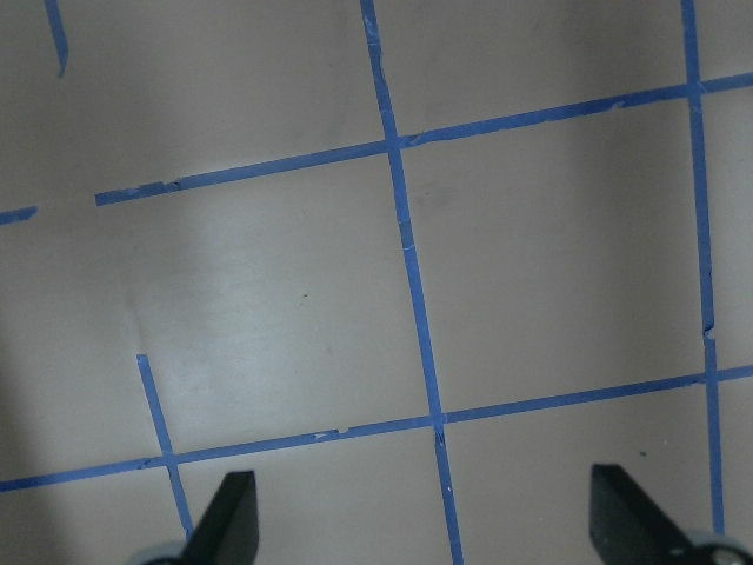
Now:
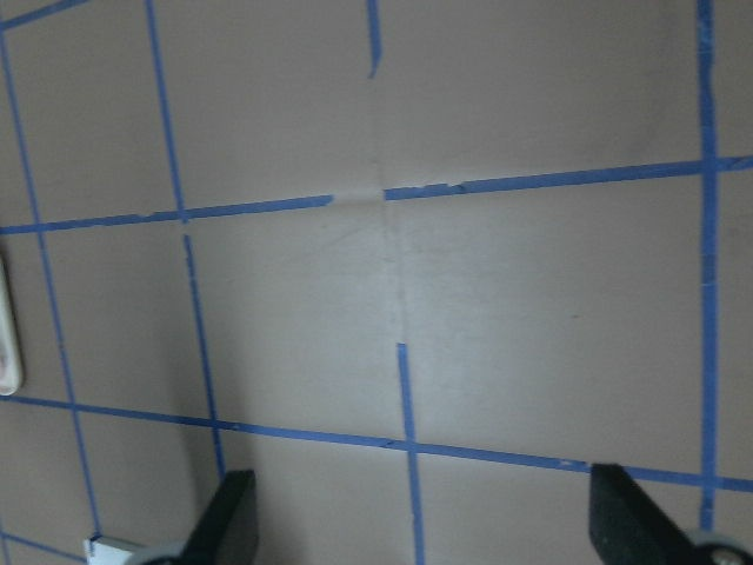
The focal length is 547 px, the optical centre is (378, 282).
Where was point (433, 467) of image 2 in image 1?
[196, 475]
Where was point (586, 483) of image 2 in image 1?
[343, 449]
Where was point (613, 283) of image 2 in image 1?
[332, 259]
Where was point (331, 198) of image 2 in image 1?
[35, 209]
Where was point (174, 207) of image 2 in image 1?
out of view
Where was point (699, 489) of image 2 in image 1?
[431, 428]
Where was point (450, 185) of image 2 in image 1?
[165, 183]
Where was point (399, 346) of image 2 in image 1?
[139, 358]
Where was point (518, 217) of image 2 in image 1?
[237, 207]
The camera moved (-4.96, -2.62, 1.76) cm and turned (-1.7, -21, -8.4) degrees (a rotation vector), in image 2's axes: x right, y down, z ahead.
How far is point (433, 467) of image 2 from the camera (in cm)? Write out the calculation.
In image 1: (196, 475)
Lens distortion: small
With the camera's turn undone = (196, 475) rotated by (1.7, 21, 8.4) degrees = (380, 434)
Shift in x = 380 − 433 = -53 px
Pixels from centre = 380 − 378 = 2 px
Depth = (focal length × move right − pixels from centre × move ahead) ÷ shift = (547 × (-4.96) − 2 × 1.76) ÷ (-53) = (-2713.12 − 3.52) ÷ (-53) = -2716.64 ÷ (-53) = 51.3 cm
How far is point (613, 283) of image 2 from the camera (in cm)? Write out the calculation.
In image 1: (332, 259)
Lens distortion: small
With the camera's turn undone = (332, 259) rotated by (1.7, 21, 8.4) degrees = (542, 250)
Shift in x = 542 − 613 = -71 px
Pixels from centre = 542 − 378 = 164 px
Depth = (focal length × move right − pixels from centre × move ahead) ÷ shift = (547 × (-4.96) − 164 × 1.76) ÷ (-71) = (-2713.12 − 288.64) ÷ (-71) = -3001.76 ÷ (-71) = 42.3 cm
